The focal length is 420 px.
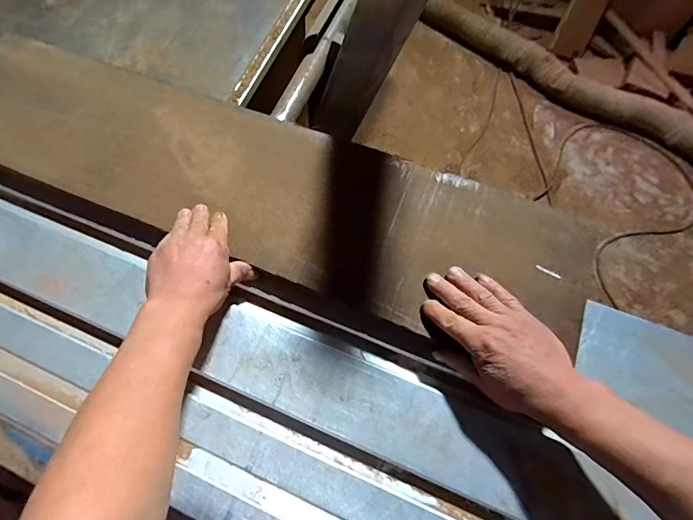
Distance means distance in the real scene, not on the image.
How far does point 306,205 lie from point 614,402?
1.187ft

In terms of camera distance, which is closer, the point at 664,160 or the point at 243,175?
the point at 243,175

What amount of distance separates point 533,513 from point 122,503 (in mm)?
378

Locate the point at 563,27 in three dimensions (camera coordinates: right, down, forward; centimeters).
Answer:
(113.9, -123.4, 233.2)

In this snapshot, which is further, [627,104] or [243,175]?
[627,104]

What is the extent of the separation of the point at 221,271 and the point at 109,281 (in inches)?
6.85

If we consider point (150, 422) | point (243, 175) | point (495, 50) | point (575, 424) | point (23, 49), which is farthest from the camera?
point (495, 50)

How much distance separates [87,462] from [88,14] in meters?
0.740

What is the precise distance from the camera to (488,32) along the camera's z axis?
2.049m

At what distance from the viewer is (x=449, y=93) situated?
1953mm

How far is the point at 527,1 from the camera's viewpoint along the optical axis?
2338mm

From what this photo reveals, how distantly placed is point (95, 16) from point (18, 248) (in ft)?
1.403

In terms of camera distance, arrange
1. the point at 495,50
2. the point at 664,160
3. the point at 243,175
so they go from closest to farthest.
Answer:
the point at 243,175, the point at 664,160, the point at 495,50

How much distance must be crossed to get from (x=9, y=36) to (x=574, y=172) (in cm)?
192.6

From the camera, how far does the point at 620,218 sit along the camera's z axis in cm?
172.8

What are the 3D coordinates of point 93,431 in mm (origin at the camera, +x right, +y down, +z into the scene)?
(-158, 107, 245)

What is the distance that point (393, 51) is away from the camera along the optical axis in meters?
0.588

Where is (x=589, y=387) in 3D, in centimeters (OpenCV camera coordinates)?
(21.2, 11.3, 38.9)

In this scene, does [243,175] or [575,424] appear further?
[243,175]

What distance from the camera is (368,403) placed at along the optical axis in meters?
0.447

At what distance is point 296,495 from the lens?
40.8cm

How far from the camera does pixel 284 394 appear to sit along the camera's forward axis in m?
0.444

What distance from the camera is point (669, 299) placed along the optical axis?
60.46 inches
